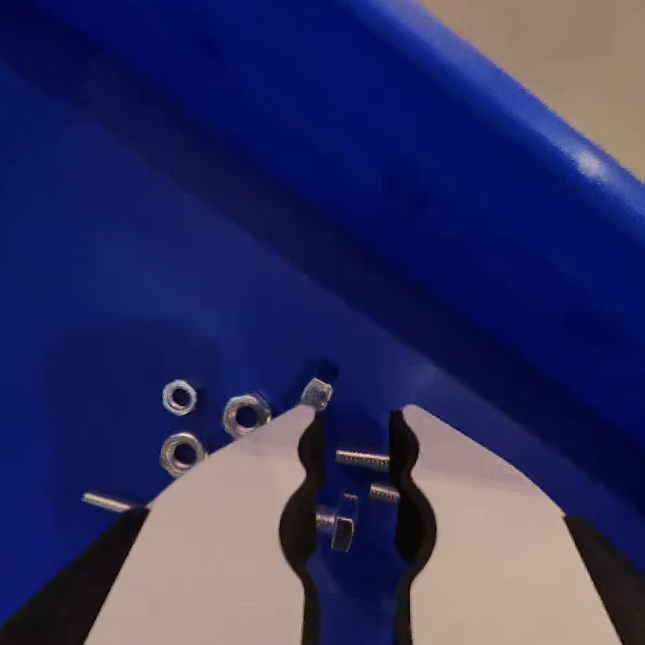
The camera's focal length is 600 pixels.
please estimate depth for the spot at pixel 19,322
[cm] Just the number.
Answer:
18.3
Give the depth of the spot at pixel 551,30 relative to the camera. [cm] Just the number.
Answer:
17.7
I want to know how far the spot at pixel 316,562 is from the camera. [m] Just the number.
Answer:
0.179
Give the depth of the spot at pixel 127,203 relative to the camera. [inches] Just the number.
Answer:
7.1
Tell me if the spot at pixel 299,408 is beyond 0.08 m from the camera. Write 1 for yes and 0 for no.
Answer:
1
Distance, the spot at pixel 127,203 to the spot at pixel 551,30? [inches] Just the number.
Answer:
4.8
